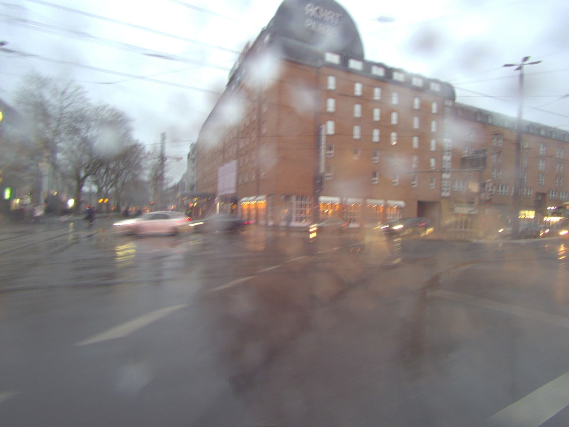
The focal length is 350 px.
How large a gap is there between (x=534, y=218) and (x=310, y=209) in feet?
174

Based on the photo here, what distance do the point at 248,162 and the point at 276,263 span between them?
43.0m

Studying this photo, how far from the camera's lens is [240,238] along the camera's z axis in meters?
16.7

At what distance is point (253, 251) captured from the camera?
1227cm

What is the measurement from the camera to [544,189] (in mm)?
70596

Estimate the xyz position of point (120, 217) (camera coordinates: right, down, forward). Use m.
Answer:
(-16.32, 0.36, 34.13)

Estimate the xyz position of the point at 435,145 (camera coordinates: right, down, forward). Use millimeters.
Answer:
(23163, -10119, 54839)

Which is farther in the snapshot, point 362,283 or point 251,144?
point 251,144

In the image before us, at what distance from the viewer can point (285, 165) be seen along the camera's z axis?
42.1m

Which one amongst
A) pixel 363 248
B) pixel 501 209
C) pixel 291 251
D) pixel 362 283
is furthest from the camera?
pixel 501 209

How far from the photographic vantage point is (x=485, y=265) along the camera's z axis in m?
10.9

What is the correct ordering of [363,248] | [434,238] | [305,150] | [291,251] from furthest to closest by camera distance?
[305,150] → [434,238] → [363,248] → [291,251]

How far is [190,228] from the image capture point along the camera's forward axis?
71.3 feet

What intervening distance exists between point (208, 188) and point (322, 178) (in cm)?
3832

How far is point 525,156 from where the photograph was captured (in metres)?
66.9

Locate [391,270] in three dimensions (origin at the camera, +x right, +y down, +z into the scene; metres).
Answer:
(2.78, 1.43, 9.26)

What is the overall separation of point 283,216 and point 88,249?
32938mm

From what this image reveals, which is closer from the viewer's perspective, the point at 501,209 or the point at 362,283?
the point at 362,283

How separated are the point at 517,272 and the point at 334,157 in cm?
3673

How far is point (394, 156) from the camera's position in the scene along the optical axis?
1999 inches

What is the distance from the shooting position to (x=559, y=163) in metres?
73.2

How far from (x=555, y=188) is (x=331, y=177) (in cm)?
5545

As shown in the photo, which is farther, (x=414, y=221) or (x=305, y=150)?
(x=305, y=150)
